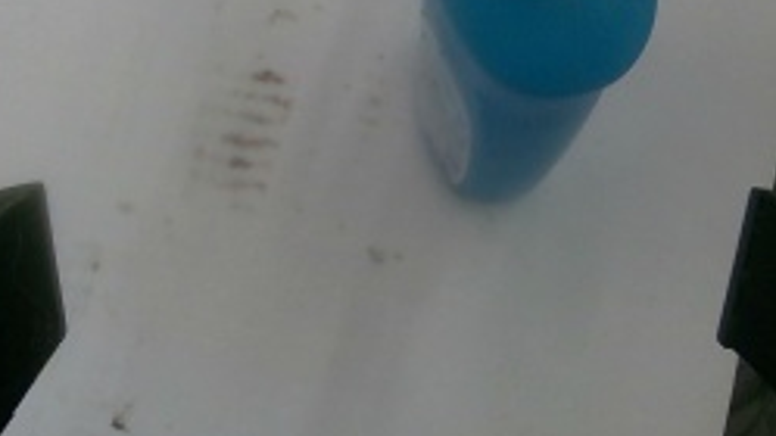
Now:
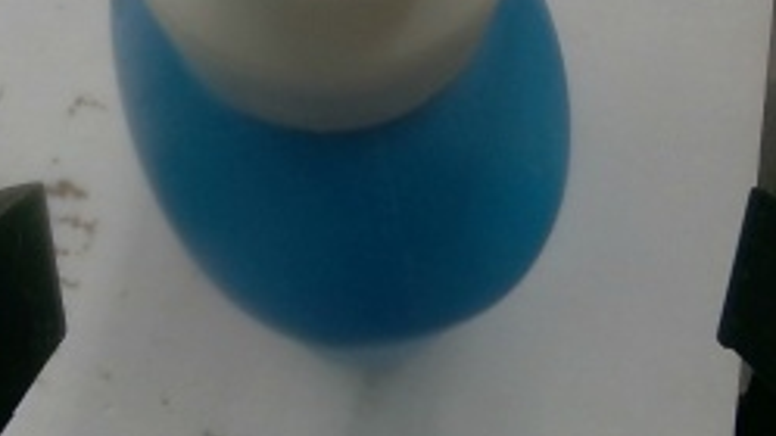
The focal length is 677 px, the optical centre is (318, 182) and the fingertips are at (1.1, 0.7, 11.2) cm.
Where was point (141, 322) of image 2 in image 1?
[324, 172]
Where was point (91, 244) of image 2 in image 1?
[288, 116]
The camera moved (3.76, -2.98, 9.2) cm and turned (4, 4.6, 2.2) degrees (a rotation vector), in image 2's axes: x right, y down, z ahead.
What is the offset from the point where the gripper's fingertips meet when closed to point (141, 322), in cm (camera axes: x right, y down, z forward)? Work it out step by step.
In image 1: (324, 172)
Lens distortion: small
Without the rotation = (324, 172) rotated by (-4, -4.6, -2.2) degrees = (270, 220)
Parallax in x = 270 - 141 = 129 px
Pixels from centre = 270 - 318 = -48 px
Depth = (focal length × move right - pixels from centre × move ahead) / parallax = (677 × 3.76 - (-48) × 9.2) / 129 = (2545.52 - (-441.6)) / 129 = 2987.12 / 129 = 23.2 cm
Right of the camera = (x - centre x) × depth / focal length = (141 - 318) × 23.2 / 677 = -6.1 cm
Down from the camera = (y - centre y) × depth / focal length = (322 - 182) × 23.2 / 677 = 4.8 cm
From the fingertips = (right, down, depth) - fingertips = (-6.1, 4.8, 23.2) - (1.1, 0.7, 11.2) = (-7.2, 4.1, 12.0) cm
Would closing now pinch that exact spot? no
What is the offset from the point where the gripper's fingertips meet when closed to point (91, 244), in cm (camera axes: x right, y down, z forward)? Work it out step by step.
In image 1: (288, 116)
Lens distortion: small
Without the rotation = (288, 116) rotated by (-4, -4.6, -2.2) degrees = (232, 165)
Parallax in x = 232 - 91 = 141 px
Pixels from centre = 232 - 318 = -86 px
Depth = (focal length × move right - pixels from centre × move ahead) / parallax = (677 × 3.76 - (-86) × 9.2) / 141 = (2545.52 - (-791.2)) / 141 = 3336.72 / 141 = 23.7 cm
Right of the camera = (x - centre x) × depth / focal length = (91 - 318) × 23.7 / 677 = -7.9 cm
Down from the camera = (y - centre y) × depth / focal length = (244 - 182) × 23.7 / 677 = 2.2 cm
From the fingertips = (right, down, depth) - fingertips = (-7.9, 2.2, 23.7) - (1.1, 0.7, 11.2) = (-9.0, 1.5, 12.5) cm
Would closing now pinch that exact spot? no
